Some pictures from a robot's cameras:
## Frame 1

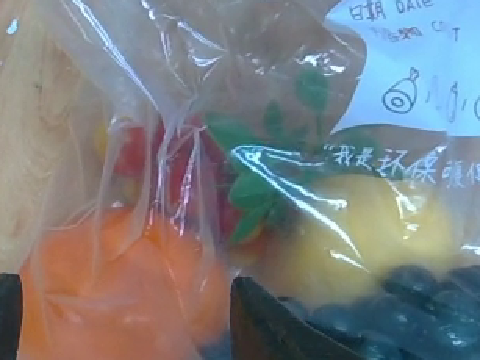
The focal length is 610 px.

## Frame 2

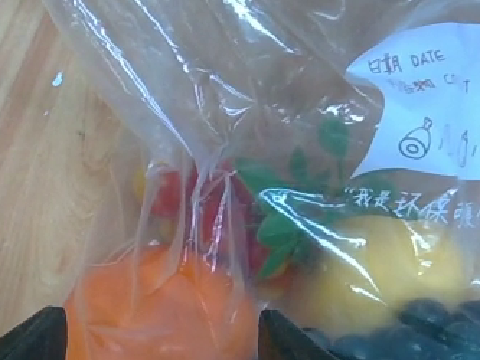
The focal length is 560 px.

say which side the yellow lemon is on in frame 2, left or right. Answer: right
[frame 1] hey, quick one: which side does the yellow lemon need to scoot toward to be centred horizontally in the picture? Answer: left
